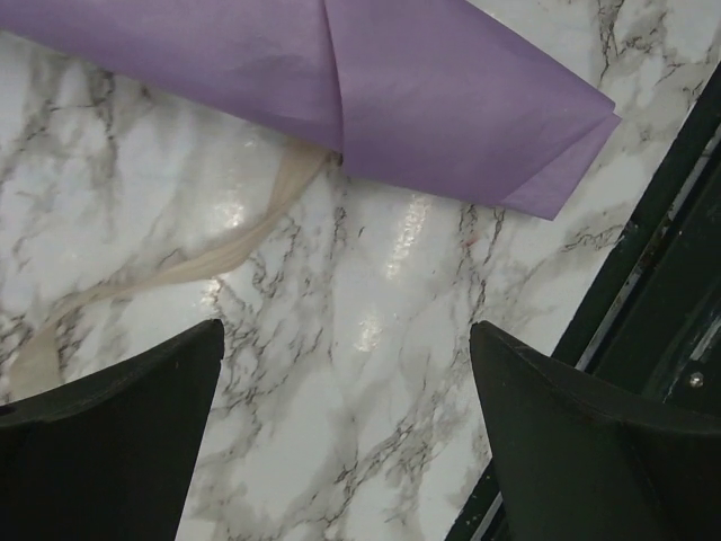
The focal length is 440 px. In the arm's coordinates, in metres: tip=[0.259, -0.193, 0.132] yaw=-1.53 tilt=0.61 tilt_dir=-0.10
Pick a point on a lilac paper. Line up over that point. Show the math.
Lilac paper: pixel (436, 102)
Spot straight below the gripper: (334, 254)
Offset right in the image ≈ 0.043 m
Offset up in the image ≈ 0.078 m
Image right, in the arm's axes = (cos(yaw), sin(yaw)) = (cos(-1.53), sin(-1.53)) = (0.041, -0.999)
Image up, in the arm's axes = (-sin(yaw), cos(yaw)) = (0.999, 0.041)
Move = offset right × image right + offset up × image up = 0.043 × (0.041, -0.999) + 0.078 × (0.999, 0.041) = (0.080, -0.040) m
Goal = tip + move = (0.259, -0.193) + (0.080, -0.040) = (0.339, -0.233) m
Distance to move = √(0.080² + (-0.040)²) = 0.089 m
Already lined up (within 0.02 m)? 0.089 ≥ 0.02, so no
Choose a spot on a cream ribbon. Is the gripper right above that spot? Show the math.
Cream ribbon: pixel (36, 366)
Spot straight below the gripper: (334, 254)
Offset right in the image ≈ -0.180 m
Offset up in the image ≈ -0.064 m
Image right, in the arm's axes = (cos(yaw), sin(yaw)) = (cos(-1.53), sin(-1.53)) = (0.041, -0.999)
Image up, in the arm's axes = (-sin(yaw), cos(yaw)) = (0.999, 0.041)
Move = offset right × image right + offset up × image up = -0.180 × (0.041, -0.999) + (-0.064) × (0.999, 0.041) = (-0.071, 0.177) m
Goal = tip + move = (0.259, -0.193) + (-0.071, 0.177) = (0.188, -0.016) m
Distance to move = √((-0.071)² + 0.177²) = 0.191 m
Lined up (within 0.02 m)? 0.191 ≥ 0.02, so no
